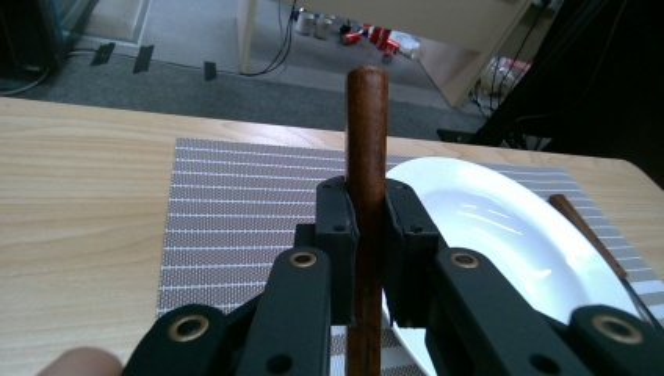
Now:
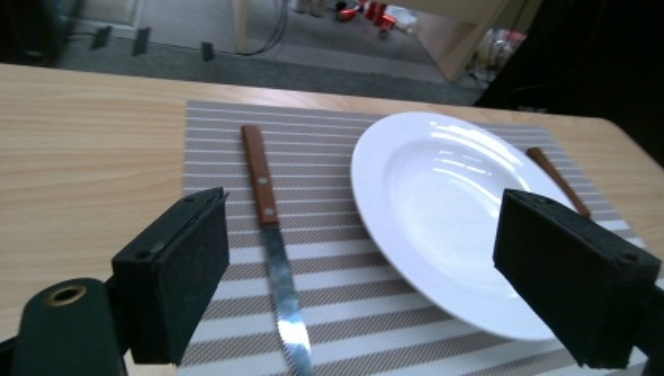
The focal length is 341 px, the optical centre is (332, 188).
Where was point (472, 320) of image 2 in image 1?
out of view
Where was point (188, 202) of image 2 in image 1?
on the gripper
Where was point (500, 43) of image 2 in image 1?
[502, 70]
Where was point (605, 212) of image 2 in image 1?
[640, 270]
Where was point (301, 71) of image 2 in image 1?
[304, 93]
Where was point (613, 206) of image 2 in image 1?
[646, 262]
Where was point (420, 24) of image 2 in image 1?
[423, 49]
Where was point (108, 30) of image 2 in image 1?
[111, 47]
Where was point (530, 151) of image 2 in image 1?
[553, 198]
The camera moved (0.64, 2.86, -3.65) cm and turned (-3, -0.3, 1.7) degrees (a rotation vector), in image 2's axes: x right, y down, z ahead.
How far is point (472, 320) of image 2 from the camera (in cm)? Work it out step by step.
Same point in image 1: out of view, so can't triangulate
Estimated depth ~ 20.2 cm
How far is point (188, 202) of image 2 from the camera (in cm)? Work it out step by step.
Same point in image 1: it moves with the camera, so can't triangulate
Estimated depth ~ 8.3 cm
